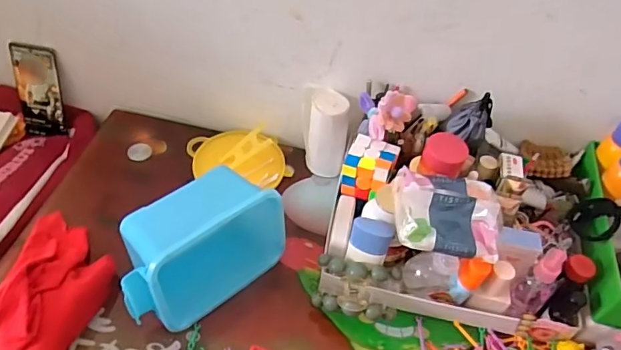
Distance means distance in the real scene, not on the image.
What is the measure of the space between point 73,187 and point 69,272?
0.545 ft

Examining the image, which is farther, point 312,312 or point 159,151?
point 159,151

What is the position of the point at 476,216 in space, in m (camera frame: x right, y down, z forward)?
(0.173, 0.043, 0.519)

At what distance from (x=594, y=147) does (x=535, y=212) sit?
4.58 inches

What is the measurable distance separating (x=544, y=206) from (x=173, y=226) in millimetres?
442

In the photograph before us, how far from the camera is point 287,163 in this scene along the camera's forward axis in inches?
29.12

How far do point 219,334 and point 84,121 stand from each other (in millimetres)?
445

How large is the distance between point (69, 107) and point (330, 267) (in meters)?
0.511

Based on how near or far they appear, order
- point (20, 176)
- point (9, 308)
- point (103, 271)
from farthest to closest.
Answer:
1. point (20, 176)
2. point (103, 271)
3. point (9, 308)

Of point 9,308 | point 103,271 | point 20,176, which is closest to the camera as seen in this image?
point 9,308

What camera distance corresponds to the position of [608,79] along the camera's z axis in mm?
583

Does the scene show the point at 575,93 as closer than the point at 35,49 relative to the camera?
Yes

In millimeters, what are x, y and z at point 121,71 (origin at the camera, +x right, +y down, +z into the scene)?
(-293, -161, 770)

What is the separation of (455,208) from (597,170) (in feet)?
0.757

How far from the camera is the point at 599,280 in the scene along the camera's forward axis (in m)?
0.545

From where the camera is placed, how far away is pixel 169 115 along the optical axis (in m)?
0.805

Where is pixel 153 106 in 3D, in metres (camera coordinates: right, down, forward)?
(-0.252, -0.110, 0.801)

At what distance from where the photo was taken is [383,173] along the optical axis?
1.891ft

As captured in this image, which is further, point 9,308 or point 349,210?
point 349,210

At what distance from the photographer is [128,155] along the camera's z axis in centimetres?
73.2

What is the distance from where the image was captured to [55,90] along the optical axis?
0.767 m

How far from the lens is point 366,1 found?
57.6 centimetres

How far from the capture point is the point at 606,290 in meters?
0.532
